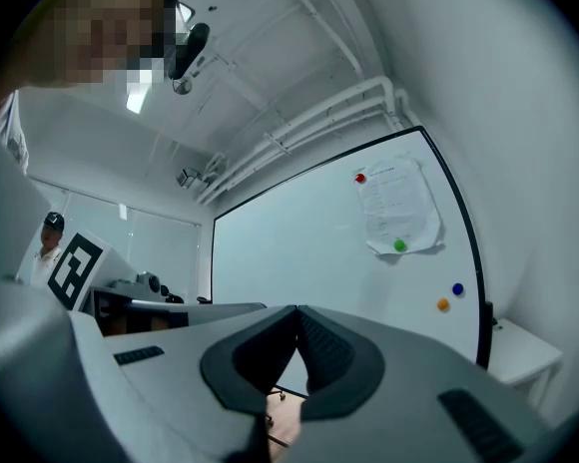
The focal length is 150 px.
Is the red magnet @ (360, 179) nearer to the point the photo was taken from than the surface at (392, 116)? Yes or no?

yes

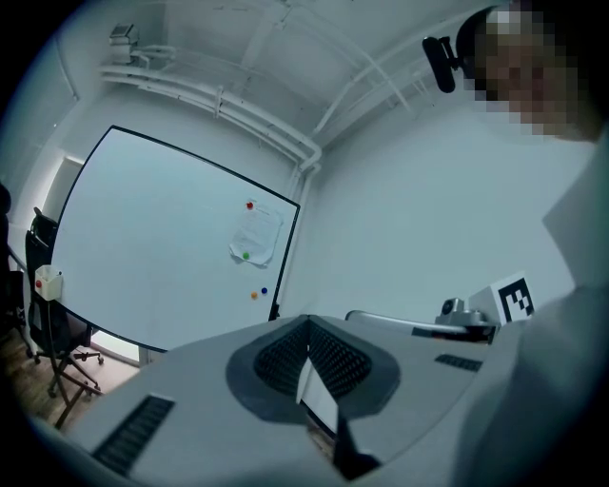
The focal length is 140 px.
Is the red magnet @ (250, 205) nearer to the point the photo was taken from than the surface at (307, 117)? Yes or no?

yes

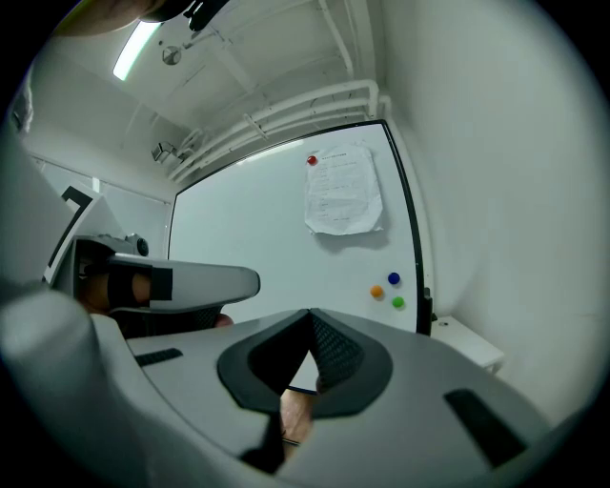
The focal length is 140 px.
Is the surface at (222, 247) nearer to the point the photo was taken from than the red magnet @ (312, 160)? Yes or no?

no

